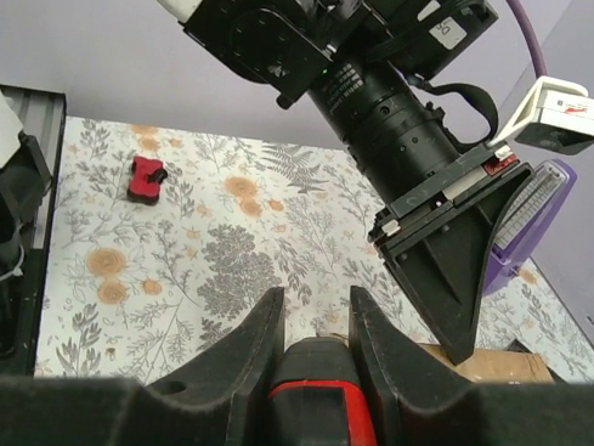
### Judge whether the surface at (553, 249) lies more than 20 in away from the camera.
Yes.

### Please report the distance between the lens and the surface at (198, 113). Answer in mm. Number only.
756

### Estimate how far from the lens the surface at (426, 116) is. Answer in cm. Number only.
29.3

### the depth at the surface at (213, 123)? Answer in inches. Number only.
30.5

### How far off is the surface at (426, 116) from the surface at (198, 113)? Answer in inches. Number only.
20.8

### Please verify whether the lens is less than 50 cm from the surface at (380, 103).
Yes.

